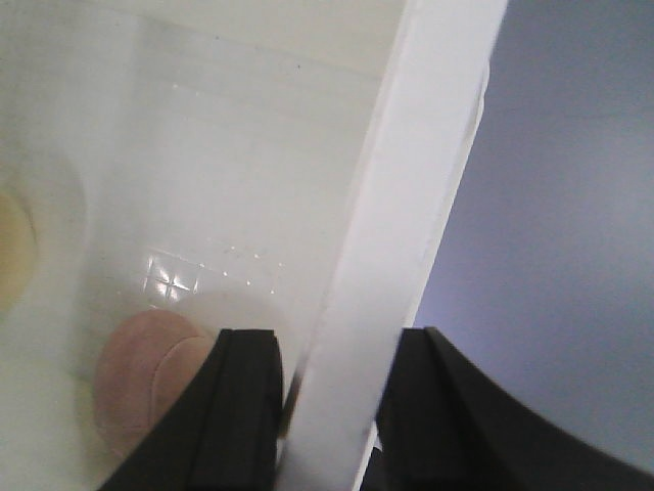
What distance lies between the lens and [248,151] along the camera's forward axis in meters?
0.332

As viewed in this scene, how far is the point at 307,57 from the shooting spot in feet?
1.059

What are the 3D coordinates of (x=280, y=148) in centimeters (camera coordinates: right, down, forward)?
(-3.0, -5.2, 32.8)

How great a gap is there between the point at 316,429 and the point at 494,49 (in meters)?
0.481

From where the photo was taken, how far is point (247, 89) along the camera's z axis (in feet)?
1.089

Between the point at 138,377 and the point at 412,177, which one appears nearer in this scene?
the point at 412,177

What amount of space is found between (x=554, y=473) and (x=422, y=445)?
0.068ft

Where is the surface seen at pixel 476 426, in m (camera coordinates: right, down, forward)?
(0.022, 0.029, 0.075)

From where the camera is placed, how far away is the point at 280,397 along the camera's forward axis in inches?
3.99

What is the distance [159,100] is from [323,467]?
308 millimetres

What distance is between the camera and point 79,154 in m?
0.359

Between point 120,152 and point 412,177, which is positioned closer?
point 412,177

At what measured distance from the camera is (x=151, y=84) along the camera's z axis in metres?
0.347

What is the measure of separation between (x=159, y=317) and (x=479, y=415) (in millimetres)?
278

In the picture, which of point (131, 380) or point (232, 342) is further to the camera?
point (131, 380)

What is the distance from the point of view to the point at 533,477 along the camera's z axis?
6.3 cm

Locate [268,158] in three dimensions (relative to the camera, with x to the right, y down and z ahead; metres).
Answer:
(-0.038, -0.046, 0.330)

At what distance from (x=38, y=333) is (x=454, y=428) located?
355 millimetres

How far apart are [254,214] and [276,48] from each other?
0.107 metres

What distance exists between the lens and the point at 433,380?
3.69 inches

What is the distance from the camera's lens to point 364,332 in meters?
0.092
